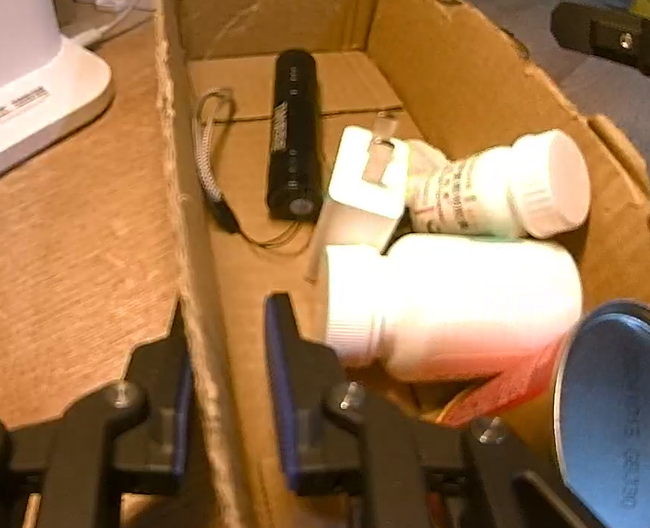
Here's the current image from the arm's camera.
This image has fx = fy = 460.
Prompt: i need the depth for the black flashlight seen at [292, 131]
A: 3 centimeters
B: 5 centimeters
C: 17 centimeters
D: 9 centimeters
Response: C

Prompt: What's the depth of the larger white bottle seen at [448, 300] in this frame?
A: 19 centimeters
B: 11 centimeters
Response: B

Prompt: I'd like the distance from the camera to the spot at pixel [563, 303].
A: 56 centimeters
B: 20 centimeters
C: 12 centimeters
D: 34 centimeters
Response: C

